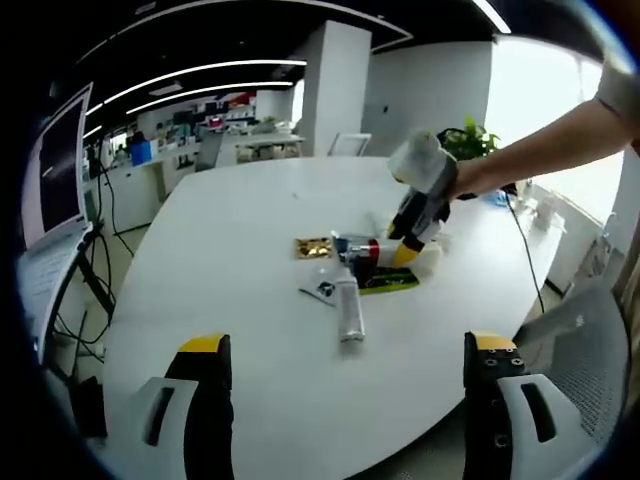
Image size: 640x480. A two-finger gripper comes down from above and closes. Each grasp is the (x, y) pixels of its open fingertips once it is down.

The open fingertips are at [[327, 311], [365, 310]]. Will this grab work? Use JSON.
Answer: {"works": true}

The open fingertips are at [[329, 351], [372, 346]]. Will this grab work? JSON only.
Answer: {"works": false, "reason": "off_balance"}

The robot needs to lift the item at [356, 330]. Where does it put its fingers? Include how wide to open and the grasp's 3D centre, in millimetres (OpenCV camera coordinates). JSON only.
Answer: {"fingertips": [[328, 313], [365, 313]], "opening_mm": 47, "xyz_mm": [8, 84, 254]}

